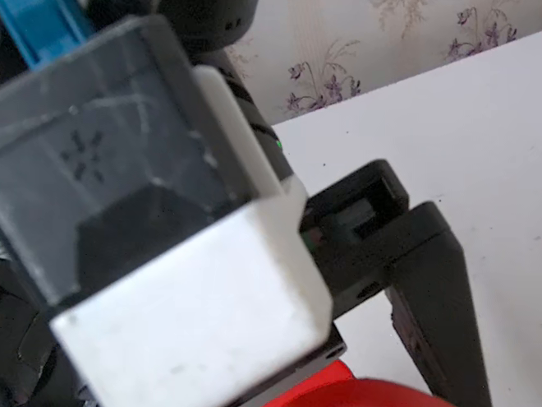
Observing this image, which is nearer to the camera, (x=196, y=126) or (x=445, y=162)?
(x=196, y=126)

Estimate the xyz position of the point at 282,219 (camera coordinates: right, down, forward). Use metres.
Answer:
(0.002, 0.003, 0.083)

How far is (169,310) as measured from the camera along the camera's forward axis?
0.256ft

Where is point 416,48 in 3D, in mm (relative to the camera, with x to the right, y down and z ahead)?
(198, -189, 740)

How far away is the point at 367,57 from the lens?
735mm

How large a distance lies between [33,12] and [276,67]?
64.1 centimetres

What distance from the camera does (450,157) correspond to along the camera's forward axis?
592 mm

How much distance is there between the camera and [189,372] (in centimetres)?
7.8

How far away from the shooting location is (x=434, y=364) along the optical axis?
146 millimetres

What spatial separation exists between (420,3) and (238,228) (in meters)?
0.70

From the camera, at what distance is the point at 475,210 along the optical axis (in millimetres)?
537

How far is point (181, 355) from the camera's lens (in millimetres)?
78

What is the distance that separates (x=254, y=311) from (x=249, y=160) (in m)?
0.02

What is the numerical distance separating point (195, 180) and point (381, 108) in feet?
2.02

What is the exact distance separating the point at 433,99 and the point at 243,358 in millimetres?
630

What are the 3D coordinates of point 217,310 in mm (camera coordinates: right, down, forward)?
(-7, 14, 78)

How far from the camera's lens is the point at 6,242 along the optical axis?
79 millimetres

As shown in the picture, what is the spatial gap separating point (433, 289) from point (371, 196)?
0.108 ft

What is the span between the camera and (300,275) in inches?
3.14
